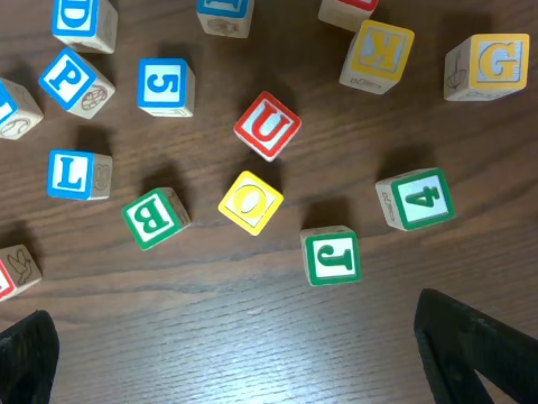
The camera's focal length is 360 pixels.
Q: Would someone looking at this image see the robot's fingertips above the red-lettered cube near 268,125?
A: no
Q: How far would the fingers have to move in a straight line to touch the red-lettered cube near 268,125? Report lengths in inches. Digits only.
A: 5.9
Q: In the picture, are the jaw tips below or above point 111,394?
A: above
